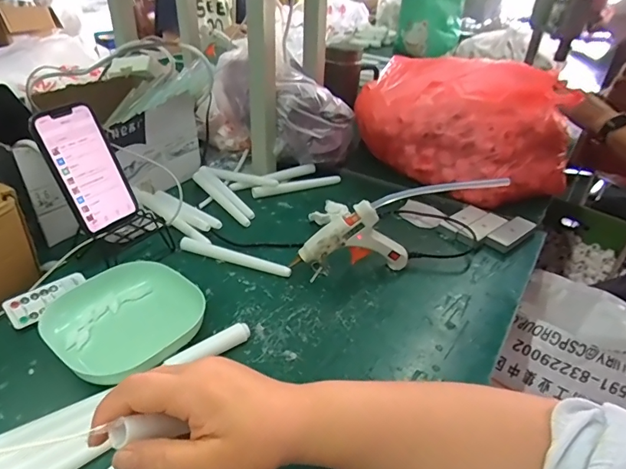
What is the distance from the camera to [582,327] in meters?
0.797

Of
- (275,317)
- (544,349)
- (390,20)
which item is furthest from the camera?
(390,20)

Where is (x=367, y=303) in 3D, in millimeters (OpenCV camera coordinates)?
(62, 79, 518)

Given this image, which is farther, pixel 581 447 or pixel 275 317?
pixel 275 317

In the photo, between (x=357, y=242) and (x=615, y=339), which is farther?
(x=615, y=339)

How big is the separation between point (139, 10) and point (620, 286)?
2.019m

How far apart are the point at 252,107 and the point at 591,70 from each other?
6.371ft

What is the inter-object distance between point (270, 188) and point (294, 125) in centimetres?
11.6

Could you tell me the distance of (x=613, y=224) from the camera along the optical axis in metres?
1.405

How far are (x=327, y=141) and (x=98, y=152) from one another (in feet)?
1.172

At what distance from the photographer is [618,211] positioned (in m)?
1.417

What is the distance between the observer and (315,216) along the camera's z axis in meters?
0.646

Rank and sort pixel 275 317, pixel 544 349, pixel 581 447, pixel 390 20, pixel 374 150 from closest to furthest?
1. pixel 581 447
2. pixel 275 317
3. pixel 544 349
4. pixel 374 150
5. pixel 390 20

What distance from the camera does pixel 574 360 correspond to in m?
0.663

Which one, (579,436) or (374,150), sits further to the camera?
(374,150)

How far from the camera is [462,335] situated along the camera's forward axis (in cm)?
48.8

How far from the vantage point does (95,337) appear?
44.8 centimetres

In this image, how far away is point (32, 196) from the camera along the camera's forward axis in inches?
21.48

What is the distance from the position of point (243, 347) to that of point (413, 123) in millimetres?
442

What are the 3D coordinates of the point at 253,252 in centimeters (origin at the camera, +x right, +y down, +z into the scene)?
(-7.9, 2.4, 58.6)

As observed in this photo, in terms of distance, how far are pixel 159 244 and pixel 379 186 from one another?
366 mm

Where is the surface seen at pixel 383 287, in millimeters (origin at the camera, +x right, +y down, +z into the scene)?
(85, 64, 541)

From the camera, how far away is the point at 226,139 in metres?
0.799
